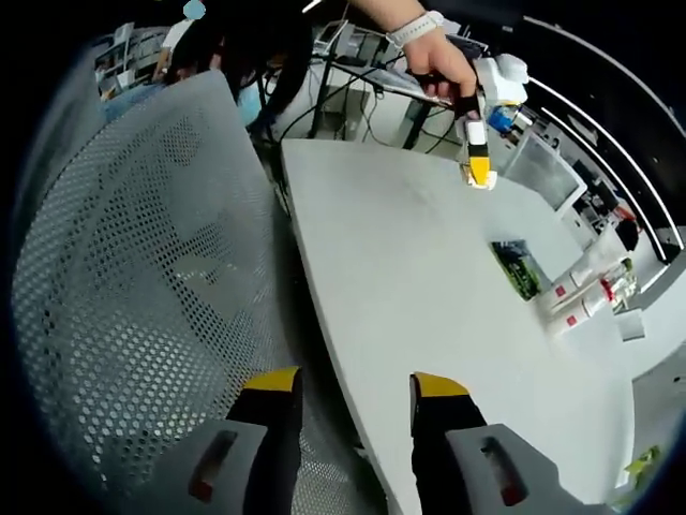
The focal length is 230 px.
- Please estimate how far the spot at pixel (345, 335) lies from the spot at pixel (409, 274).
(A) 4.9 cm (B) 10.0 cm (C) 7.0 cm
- B
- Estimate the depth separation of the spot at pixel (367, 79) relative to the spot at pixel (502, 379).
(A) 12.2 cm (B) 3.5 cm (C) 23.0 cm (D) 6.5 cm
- C
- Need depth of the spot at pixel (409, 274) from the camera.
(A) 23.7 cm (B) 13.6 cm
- A
